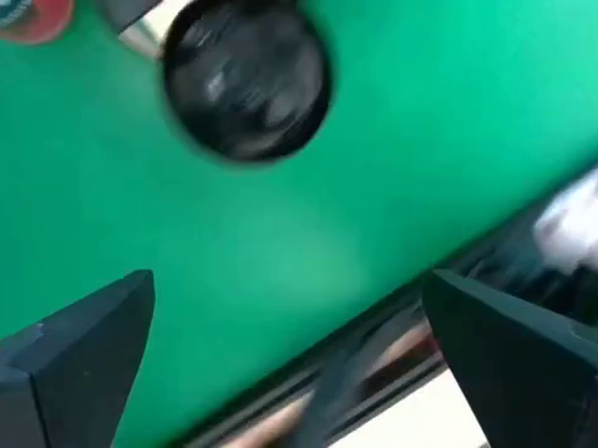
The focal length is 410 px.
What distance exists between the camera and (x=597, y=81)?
1.045ft

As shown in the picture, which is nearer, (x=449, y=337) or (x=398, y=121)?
(x=449, y=337)

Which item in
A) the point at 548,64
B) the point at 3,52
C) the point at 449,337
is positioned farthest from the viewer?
the point at 548,64

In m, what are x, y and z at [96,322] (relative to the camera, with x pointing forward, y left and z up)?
(0.071, 0.037, -0.018)

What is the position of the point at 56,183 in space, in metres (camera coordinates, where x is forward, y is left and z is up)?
(0.267, 0.169, 0.028)

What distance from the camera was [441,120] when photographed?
30.4cm

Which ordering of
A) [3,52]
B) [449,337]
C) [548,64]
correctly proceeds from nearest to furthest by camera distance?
[449,337], [3,52], [548,64]

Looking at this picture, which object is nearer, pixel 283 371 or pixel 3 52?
pixel 3 52

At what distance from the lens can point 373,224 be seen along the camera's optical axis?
0.316 metres

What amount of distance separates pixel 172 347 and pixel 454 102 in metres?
0.283

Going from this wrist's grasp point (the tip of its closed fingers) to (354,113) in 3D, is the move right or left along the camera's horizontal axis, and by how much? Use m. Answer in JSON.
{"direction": "right", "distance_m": 0.038}

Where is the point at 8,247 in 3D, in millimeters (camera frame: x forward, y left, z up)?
(271, 209, -16)

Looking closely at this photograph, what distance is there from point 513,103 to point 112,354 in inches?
12.75

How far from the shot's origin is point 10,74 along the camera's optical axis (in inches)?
9.61

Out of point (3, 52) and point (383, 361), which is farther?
point (383, 361)

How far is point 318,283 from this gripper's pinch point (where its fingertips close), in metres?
0.214

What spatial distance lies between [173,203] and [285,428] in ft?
0.677

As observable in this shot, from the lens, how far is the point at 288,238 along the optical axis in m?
0.307

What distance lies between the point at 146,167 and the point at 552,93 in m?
0.301

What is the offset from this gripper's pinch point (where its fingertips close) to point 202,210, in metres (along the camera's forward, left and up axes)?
(0.180, 0.071, 0.028)

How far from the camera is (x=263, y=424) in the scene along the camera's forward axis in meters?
0.330

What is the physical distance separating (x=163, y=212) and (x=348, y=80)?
0.160m

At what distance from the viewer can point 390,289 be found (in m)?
0.334

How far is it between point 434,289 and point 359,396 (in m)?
0.253

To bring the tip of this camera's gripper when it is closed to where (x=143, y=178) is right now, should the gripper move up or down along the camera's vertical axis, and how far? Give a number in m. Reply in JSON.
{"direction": "up", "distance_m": 0.051}

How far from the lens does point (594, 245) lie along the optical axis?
255 millimetres

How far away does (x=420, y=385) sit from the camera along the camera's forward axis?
13.42 inches
